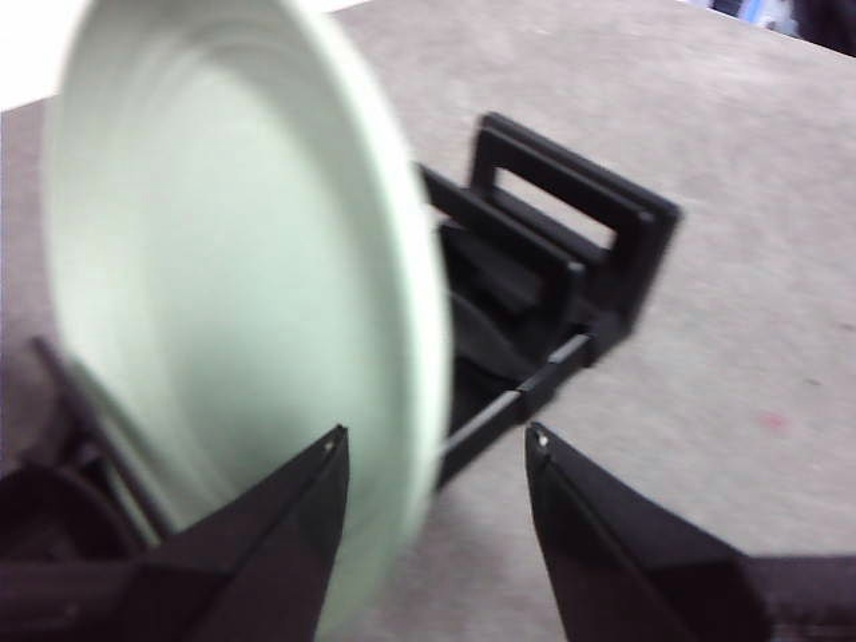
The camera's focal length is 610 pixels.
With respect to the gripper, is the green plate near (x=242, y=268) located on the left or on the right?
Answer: Left
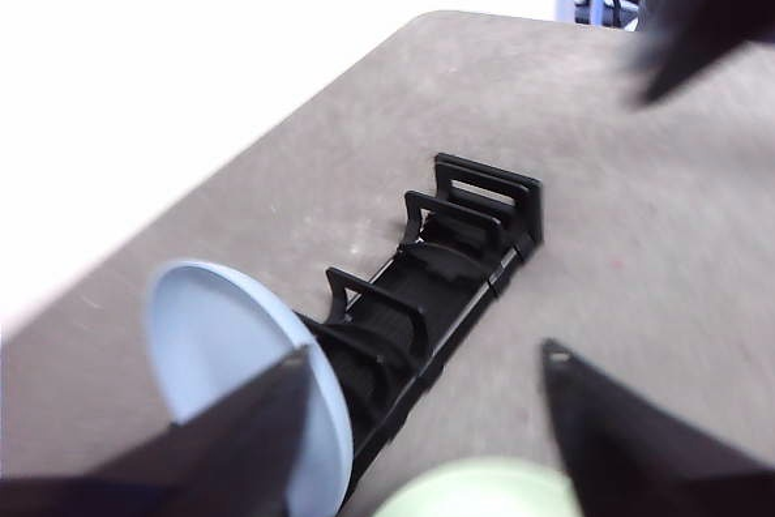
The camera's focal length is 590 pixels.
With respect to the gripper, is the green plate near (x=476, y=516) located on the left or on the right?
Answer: Right
